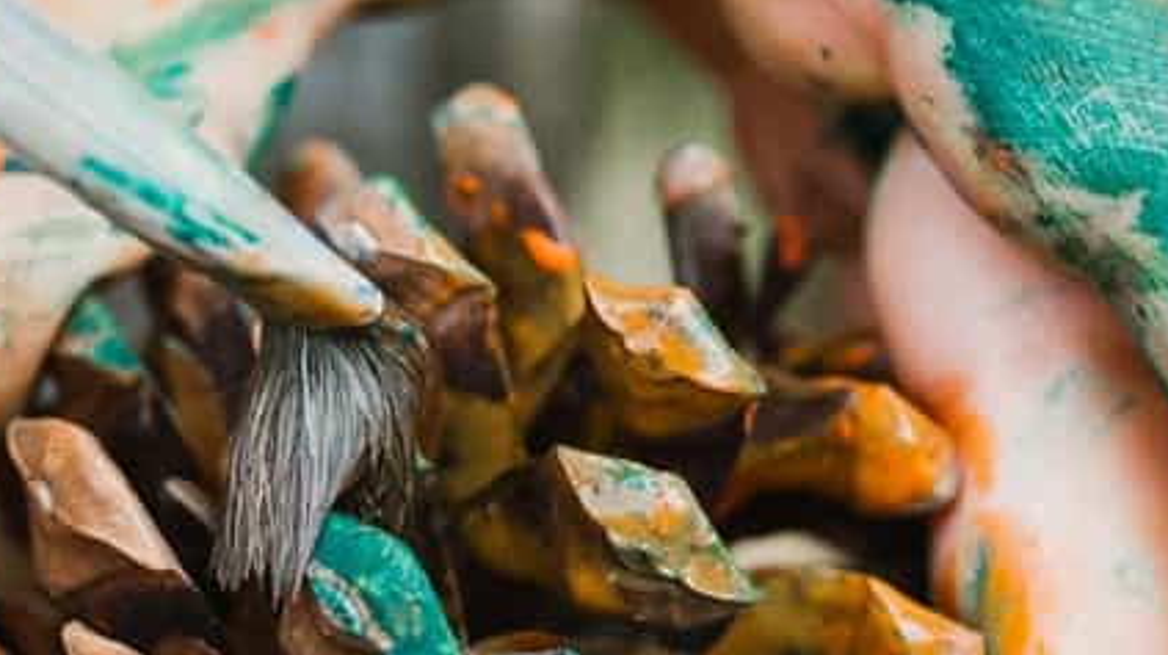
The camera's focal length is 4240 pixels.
> Are the camera and the paintbrush bristle @ (318,446) more than 600 mm apart? Return a boolean.
False
> Is the camera more than 700 mm away from the spot at (1152,545)? Return a boolean.
False
> Along the viewing direction, how far away is the spot at (114,581) (mm)? No need to be exact.
279 mm.
> Could you check if the spot at (180,639) is closer to the camera than 150 mm? Return a boolean.
False
> Say the depth of the spot at (584,518). Report lengths in mm. No need to be exact.
About 279 mm from the camera.
